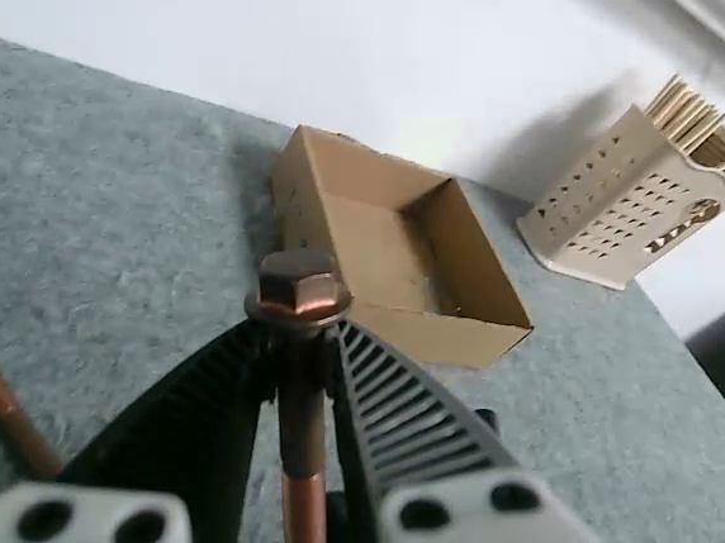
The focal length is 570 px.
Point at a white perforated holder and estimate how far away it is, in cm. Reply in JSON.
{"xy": [629, 196], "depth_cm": 50.3}
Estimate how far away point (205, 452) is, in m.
0.089
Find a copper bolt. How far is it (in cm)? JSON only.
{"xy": [298, 293], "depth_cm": 10.3}
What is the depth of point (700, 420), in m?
0.513
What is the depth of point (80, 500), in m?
0.072
